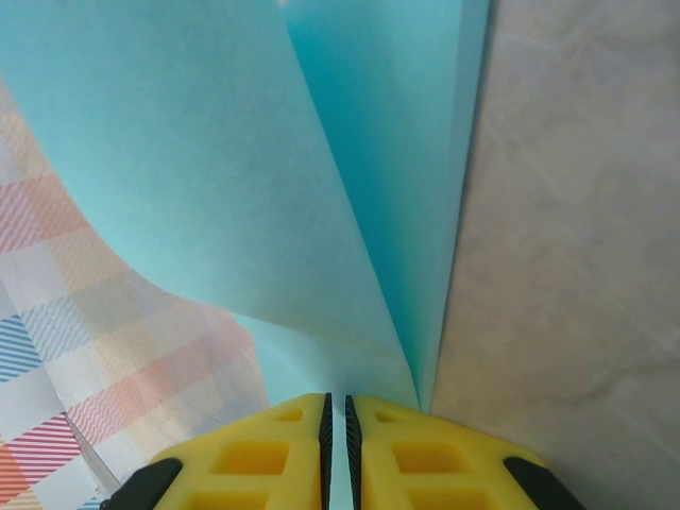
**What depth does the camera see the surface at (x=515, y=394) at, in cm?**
Its depth is about 6.3 cm.

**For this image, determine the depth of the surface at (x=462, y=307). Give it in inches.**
Looks like 2.5 in.

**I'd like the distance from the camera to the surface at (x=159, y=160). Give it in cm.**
Around 7.4 cm.

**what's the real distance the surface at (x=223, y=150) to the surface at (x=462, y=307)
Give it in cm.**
~4.6 cm

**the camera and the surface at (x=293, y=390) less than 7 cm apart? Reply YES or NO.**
NO

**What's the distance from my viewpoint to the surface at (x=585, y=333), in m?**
0.052 m, roughly.

